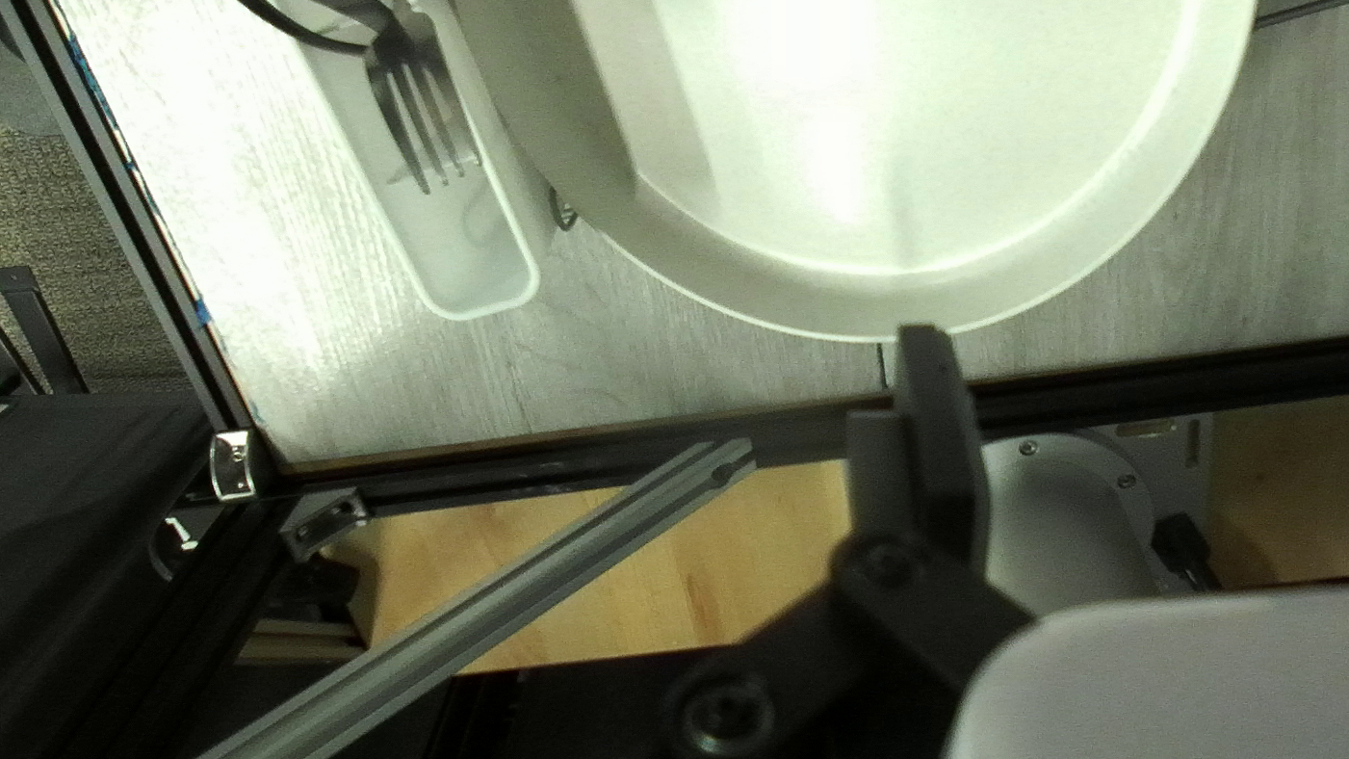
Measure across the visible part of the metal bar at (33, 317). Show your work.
Actual size ≈ 20.7 cm
Opposite edges: (8, 267), (72, 392)
Size in the image = √((72 − 8)² + (392 − 267)²) = 140 px
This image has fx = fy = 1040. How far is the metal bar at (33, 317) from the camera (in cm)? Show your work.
Depth = focal length × actual size ÷ size in the image = 1040 × 20.7 ÷ 140 = 153.8 cm
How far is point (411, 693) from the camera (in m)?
0.41
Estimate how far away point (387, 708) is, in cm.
40.1
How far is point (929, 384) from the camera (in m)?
0.13
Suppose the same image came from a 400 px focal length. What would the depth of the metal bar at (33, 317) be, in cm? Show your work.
Depth = focal length × actual size ÷ size in the image = 400 × 20.7 ÷ 140 = 59.1 cm
